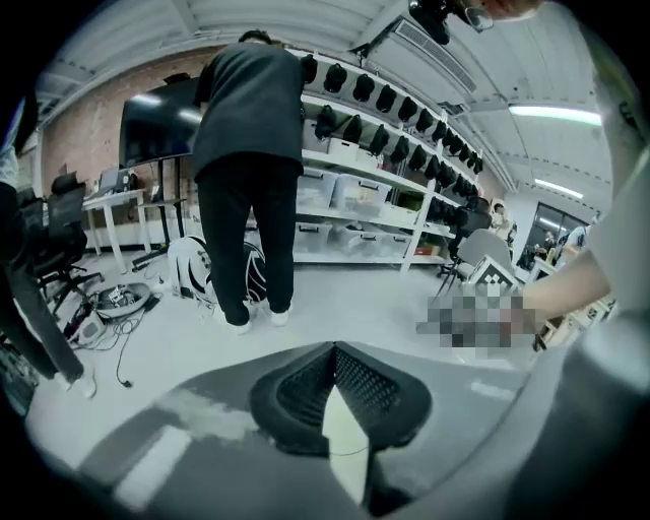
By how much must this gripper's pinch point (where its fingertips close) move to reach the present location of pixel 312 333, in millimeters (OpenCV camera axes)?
(-101, 359, 743)

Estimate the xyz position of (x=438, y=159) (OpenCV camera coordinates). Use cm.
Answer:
(110.6, -104.7, 117.2)

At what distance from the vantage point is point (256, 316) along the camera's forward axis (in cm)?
87.7

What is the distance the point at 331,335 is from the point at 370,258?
0.94 m

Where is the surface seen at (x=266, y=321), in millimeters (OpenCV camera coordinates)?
(-374, 352, 864)

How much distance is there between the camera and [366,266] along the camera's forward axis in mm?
1773

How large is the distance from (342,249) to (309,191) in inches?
23.49

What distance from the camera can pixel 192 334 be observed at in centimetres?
64.1

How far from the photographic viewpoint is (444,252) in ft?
6.81

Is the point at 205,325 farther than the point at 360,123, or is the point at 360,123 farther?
the point at 360,123

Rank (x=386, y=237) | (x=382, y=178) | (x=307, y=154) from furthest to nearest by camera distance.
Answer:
(x=386, y=237)
(x=382, y=178)
(x=307, y=154)

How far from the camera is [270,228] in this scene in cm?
60.9

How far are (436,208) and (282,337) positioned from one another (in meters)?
1.88

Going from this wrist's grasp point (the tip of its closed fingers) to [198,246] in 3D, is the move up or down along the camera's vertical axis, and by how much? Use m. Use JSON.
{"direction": "up", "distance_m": 0.162}

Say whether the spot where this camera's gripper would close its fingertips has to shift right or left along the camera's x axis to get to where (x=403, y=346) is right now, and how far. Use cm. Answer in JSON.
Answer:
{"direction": "right", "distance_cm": 47.1}

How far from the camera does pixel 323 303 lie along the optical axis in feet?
3.63

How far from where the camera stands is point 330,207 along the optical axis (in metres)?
1.26

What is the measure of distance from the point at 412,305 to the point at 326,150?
147.1 cm

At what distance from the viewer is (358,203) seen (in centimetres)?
118.9

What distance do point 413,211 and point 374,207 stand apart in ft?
1.95

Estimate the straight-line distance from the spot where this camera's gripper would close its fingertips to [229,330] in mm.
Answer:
904

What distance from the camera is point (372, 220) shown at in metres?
1.35

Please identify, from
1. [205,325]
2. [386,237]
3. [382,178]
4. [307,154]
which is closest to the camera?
[205,325]

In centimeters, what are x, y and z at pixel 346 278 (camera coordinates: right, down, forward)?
(17.9, 14.6, 145.9)

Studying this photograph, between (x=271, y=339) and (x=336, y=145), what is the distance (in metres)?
1.40

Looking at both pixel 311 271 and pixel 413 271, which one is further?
pixel 413 271

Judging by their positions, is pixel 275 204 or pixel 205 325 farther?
pixel 205 325
